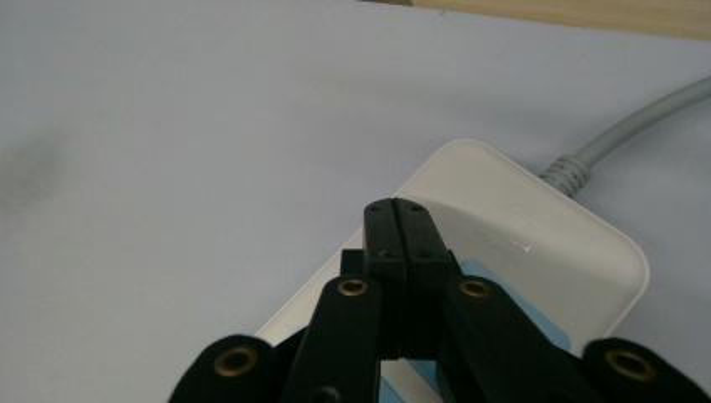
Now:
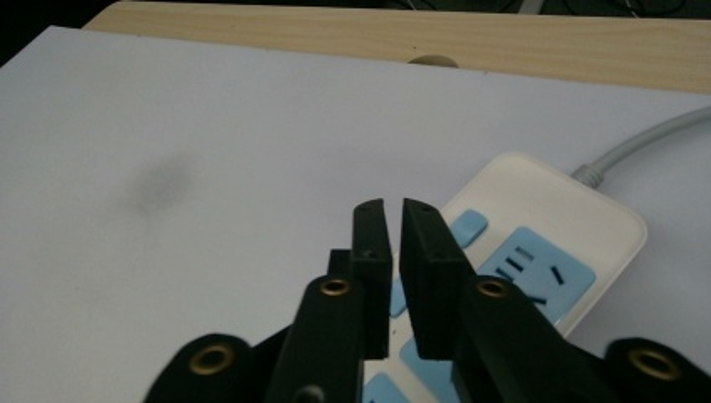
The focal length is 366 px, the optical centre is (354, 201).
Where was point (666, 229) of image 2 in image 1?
[666, 246]
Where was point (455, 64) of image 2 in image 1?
[409, 2]
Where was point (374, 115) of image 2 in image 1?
[297, 71]
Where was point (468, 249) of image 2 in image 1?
hidden
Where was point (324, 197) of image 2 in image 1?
[226, 189]
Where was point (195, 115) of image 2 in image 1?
[76, 69]
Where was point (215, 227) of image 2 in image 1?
[91, 228]
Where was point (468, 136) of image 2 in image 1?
[415, 105]
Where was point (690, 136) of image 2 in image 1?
[709, 110]
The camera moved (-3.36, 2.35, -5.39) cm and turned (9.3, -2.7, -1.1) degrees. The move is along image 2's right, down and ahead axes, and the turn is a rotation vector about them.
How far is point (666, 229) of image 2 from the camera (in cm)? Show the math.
Match in image 1: (666, 246)
Lens distortion: small
With the camera's turn undone = (666, 246) rotated by (-9.3, 2.7, 1.1) degrees = (708, 318)
Shift in y = 318 - 229 = 89 px
Pixels from centre = 318 - 201 = 117 px
Depth = (focal length * move down - pixels from centre * move ahead) / shift = (366 * 2.35 - 117 * (-5.39)) / 89 = (860.1 - (-630.63)) / 89 = 1490.73 / 89 = 16.7 cm
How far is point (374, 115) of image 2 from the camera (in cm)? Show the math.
Match in image 1: (297, 71)
Lens distortion: small
With the camera's turn undone = (297, 71) rotated by (-9.3, 2.7, 1.1) degrees = (318, 135)
Shift in x = 318 - 374 = -56 px
Pixels from centre = 318 - 354 = -36 px
Depth = (focal length * move right - pixels from centre * move ahead) / shift = (366 * (-3.36) - (-36) * (-5.39)) / (-56) = (-1229.76 - 194.04) / (-56) = -1423.8 / (-56) = 25.4 cm
